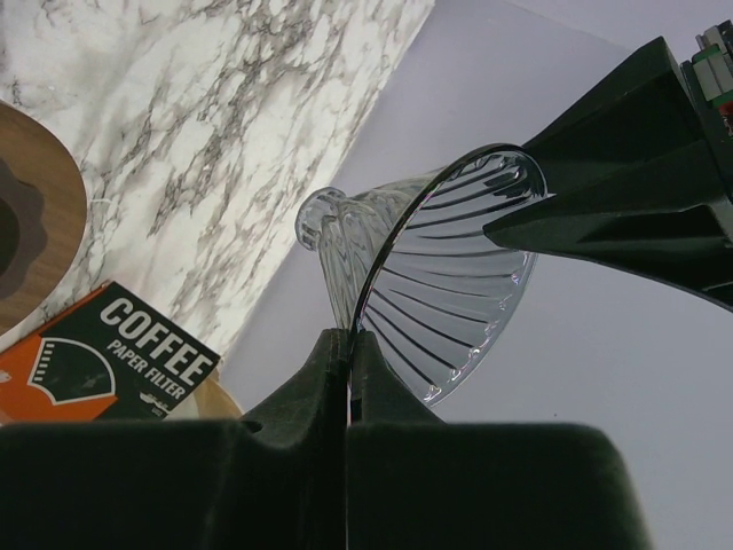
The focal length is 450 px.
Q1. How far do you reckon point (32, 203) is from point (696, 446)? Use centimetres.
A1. 78

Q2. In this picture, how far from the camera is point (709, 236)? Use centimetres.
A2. 15

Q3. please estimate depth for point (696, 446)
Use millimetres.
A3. 620

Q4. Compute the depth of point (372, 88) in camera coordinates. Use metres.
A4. 0.73

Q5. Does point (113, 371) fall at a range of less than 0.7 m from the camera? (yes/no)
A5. yes

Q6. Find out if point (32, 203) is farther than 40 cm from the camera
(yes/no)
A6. no

